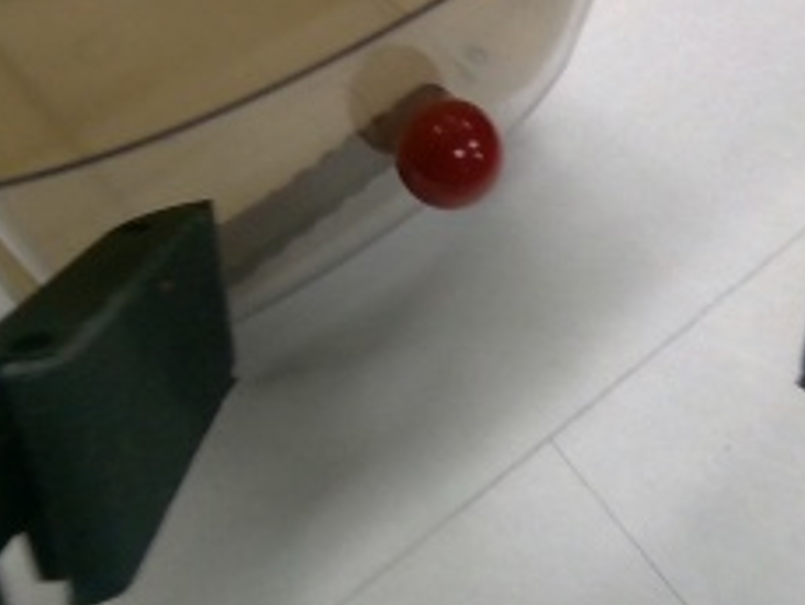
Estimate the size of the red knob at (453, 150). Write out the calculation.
Real size ≈ 1.7 cm
Edges: (413, 192), (489, 115)
Size in the image = √((489 - 413)² + (192 - 115)²) = 108 px
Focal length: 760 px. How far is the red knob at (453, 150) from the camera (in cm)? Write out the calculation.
Distance from the camera = focal length × real size / size in the image = 760 × 1.7 / 108 = 12.0 cm
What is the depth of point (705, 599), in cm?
15.3
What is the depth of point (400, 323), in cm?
16.7
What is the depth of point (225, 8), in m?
0.172
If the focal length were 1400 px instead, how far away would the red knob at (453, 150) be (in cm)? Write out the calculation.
Distance from the camera = focal length × real size / size in the image = 1400 × 1.7 / 108 = 22.0 cm
